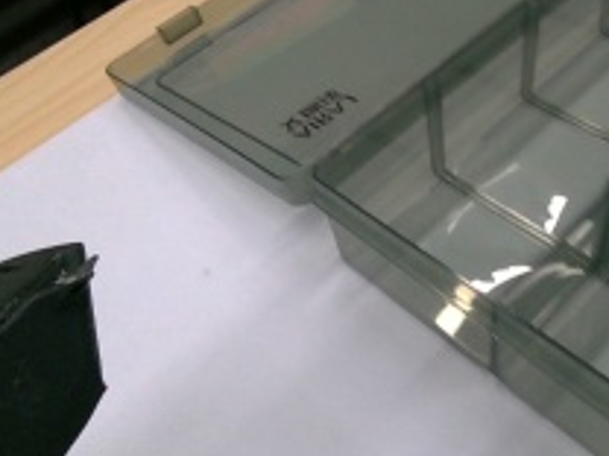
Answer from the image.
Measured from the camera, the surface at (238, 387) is 18.5 centimetres away.
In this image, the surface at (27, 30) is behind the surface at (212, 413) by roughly 141.9 centimetres.
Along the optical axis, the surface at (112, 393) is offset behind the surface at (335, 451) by 2.6 centimetres.
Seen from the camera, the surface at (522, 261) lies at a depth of 18.9 centimetres.
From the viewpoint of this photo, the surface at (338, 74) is 25.6 centimetres away.
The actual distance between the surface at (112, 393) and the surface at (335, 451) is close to 7.1 centimetres.
